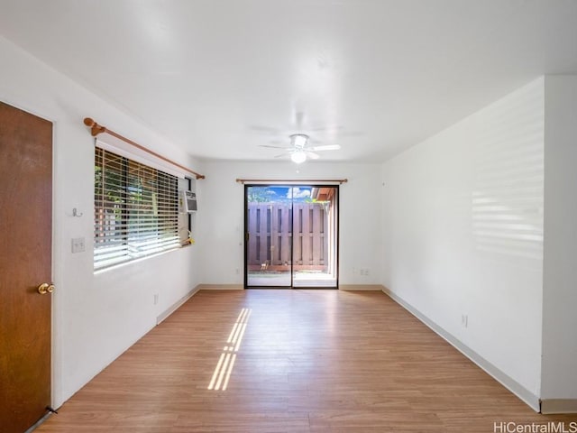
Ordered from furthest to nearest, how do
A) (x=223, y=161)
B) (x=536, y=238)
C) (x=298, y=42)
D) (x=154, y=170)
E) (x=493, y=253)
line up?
(x=223, y=161) > (x=154, y=170) > (x=493, y=253) > (x=536, y=238) > (x=298, y=42)

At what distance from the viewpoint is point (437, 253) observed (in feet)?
10.8

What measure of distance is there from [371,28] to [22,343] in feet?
9.25

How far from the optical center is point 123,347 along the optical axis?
9.03 ft

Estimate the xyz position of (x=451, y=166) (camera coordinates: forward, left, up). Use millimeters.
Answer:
(3023, -1839, 565)

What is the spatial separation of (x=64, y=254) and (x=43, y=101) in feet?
3.57

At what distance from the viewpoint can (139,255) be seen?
10.2 ft

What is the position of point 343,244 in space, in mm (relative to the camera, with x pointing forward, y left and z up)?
(5223, -1082, -554)

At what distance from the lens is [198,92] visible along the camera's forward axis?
220 centimetres

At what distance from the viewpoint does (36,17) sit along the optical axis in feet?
4.53

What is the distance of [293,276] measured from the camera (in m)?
5.57

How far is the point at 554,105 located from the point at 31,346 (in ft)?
13.1

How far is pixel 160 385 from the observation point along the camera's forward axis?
2.24 metres

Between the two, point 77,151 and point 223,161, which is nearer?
point 77,151

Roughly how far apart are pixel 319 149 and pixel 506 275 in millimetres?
2242

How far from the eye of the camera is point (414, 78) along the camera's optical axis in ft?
6.46

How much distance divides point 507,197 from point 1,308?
3.65m

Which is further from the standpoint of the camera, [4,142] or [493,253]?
[493,253]

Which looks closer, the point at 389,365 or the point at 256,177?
the point at 389,365

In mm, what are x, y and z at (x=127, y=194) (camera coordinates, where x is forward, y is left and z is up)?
(2926, 1760, 242)

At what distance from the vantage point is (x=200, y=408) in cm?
199

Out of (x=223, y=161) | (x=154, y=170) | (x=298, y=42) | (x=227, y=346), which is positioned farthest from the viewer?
(x=223, y=161)

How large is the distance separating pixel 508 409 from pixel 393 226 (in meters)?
2.94
